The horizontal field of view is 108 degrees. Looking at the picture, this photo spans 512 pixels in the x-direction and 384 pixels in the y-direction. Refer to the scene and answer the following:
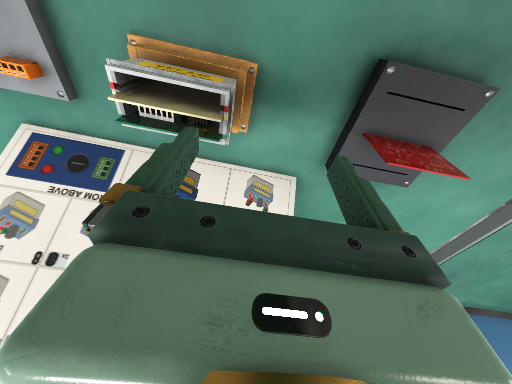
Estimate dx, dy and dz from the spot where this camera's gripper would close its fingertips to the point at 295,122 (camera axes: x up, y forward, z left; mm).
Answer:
(66, 112, -46)

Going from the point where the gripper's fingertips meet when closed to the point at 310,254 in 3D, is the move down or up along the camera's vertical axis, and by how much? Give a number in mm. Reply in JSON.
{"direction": "down", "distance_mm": 50}

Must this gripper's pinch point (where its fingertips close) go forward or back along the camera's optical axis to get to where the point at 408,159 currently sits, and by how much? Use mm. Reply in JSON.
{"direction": "forward", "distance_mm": 60}

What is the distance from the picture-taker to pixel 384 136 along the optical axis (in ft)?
0.806

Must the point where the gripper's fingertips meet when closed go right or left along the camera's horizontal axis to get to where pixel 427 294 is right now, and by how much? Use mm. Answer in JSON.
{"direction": "right", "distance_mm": 41}

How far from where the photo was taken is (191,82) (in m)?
0.165

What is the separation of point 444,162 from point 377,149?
0.086m

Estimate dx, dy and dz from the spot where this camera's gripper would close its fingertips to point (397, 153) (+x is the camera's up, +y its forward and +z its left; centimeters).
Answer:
(1.3, 6.7, -15.4)

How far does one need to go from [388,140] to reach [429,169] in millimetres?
61

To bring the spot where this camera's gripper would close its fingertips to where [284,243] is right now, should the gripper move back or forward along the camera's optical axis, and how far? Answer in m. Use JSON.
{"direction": "back", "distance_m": 0.090}

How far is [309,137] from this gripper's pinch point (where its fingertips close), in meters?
0.151

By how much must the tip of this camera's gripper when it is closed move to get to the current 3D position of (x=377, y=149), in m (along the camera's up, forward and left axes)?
(0.017, 0.064, -0.129)

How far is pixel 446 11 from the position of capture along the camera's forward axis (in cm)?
18.3

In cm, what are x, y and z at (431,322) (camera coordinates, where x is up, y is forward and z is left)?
(-3.4, 4.9, -4.6)

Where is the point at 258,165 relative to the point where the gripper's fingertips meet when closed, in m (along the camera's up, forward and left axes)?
(0.013, 0.161, 0.005)

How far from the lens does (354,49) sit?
206 millimetres

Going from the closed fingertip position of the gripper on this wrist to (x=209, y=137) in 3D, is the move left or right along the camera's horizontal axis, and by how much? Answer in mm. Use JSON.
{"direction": "left", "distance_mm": 54}

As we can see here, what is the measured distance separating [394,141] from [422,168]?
0.061 metres

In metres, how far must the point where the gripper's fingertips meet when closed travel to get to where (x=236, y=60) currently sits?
0.137

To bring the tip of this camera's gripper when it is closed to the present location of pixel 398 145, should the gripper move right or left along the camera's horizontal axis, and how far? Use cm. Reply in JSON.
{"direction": "right", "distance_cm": 17.0}
